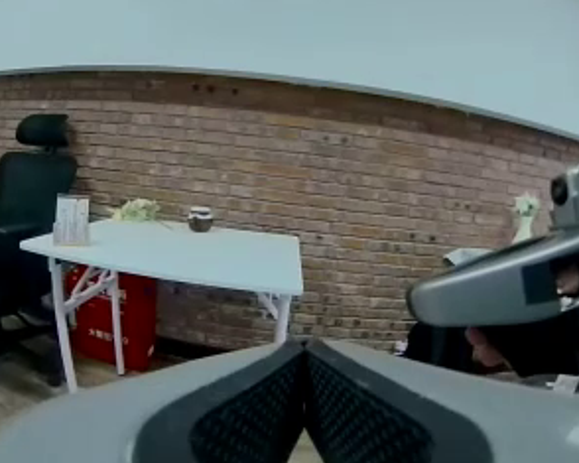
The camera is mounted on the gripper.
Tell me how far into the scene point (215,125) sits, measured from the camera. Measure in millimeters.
It's roughly 1319 millimeters from the lens.
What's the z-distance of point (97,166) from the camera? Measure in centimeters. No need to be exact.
Roughly 138 centimeters.
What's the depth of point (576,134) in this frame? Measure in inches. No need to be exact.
45 inches or so.
